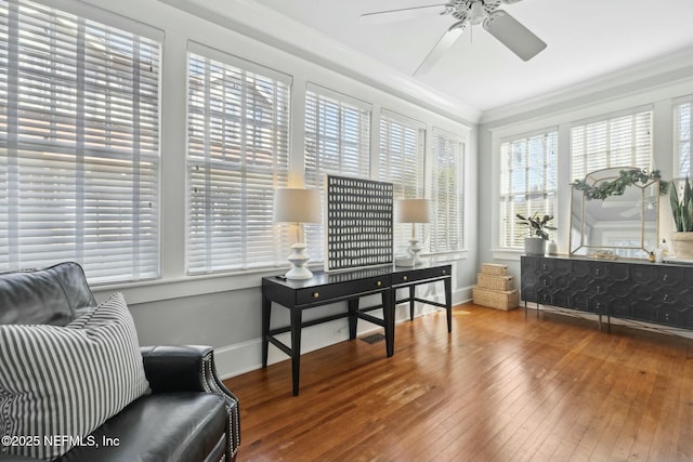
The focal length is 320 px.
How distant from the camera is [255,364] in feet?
8.34

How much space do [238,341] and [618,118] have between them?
4.67 m

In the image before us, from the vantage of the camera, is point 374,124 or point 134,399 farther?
point 374,124

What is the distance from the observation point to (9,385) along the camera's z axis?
92cm

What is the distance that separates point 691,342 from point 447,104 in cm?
363

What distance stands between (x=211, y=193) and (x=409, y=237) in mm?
2311

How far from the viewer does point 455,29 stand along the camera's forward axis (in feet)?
6.81

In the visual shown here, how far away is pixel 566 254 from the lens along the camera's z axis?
4.02 metres

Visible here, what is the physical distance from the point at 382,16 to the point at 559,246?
3674mm

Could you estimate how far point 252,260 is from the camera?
2545 millimetres

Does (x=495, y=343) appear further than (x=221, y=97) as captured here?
Yes

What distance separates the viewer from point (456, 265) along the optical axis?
179 inches

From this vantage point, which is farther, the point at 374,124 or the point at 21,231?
the point at 374,124

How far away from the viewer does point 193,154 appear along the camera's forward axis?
7.43 feet

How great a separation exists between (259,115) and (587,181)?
385cm

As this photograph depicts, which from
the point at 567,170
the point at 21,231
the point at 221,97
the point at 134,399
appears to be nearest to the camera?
the point at 134,399

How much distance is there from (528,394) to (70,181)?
316cm

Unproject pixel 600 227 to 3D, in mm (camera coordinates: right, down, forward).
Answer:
(2992, -38, 3756)

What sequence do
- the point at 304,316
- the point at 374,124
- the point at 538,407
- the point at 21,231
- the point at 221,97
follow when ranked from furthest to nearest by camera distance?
the point at 374,124, the point at 304,316, the point at 221,97, the point at 538,407, the point at 21,231

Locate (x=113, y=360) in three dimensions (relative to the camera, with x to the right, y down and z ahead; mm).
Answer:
(-819, 456, 1119)

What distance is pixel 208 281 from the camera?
2314mm

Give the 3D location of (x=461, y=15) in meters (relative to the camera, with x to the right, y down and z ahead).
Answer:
(0.73, -1.36, 2.01)

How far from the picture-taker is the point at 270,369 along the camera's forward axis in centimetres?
254
